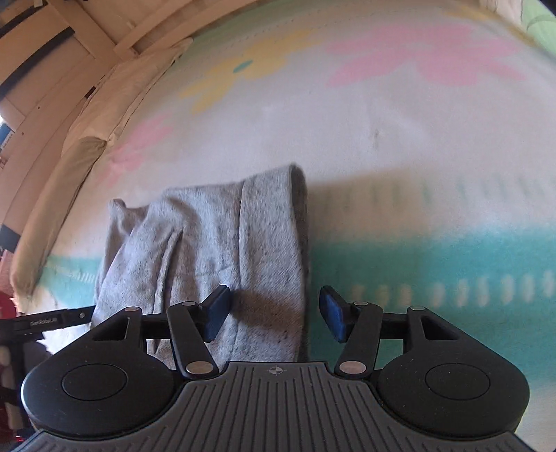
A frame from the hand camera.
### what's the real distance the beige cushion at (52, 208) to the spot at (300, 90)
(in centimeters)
~77.0 cm

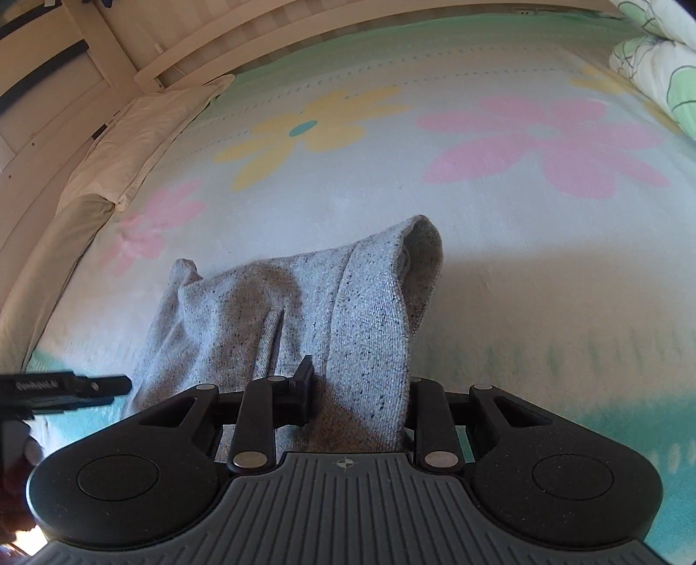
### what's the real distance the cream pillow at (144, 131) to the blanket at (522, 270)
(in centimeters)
~105.6 cm

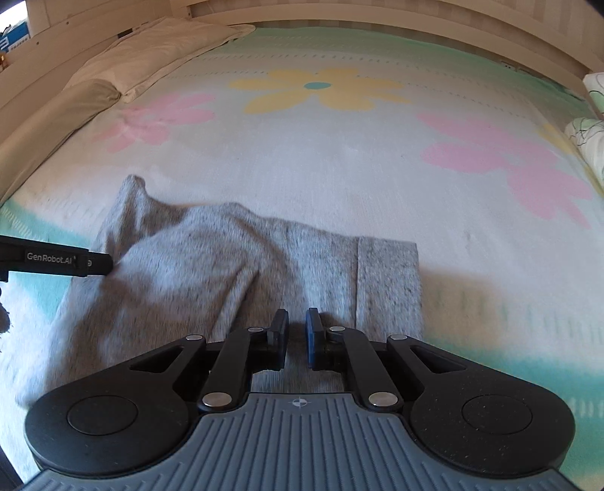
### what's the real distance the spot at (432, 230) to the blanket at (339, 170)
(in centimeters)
~13.3 cm

